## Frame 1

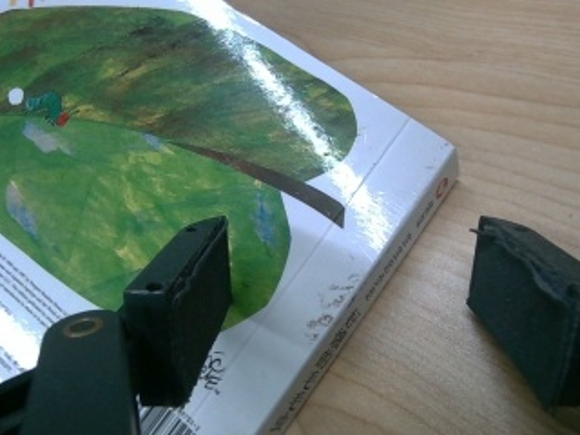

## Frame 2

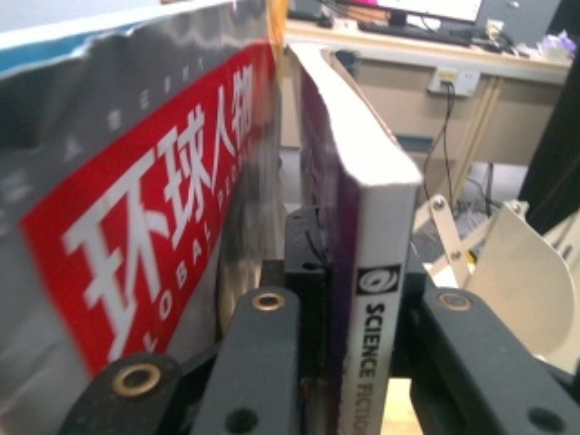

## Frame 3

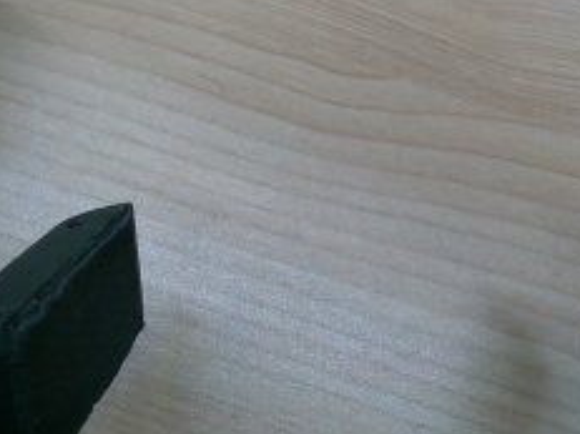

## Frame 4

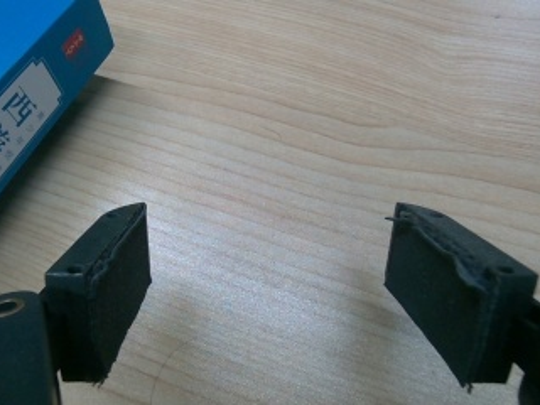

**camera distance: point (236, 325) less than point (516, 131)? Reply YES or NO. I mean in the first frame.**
YES.

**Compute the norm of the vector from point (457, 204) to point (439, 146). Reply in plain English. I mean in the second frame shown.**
Approximately 0.404 m.

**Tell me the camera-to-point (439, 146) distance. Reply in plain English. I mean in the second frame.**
Around 1.578 m.

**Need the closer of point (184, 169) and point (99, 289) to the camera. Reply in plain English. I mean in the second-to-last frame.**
Point (99, 289) is nearer.

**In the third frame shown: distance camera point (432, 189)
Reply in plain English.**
The camera is 0.128 m from point (432, 189).

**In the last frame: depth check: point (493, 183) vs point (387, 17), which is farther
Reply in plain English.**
Farther: point (387, 17)

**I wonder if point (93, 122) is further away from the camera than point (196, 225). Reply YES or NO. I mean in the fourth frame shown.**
YES.

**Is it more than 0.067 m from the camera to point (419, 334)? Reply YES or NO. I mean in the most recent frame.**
YES.

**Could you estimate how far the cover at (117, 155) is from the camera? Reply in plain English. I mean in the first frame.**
It's 0.111 m away.

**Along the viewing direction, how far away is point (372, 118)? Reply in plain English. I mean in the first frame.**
Its depth is about 0.101 m.

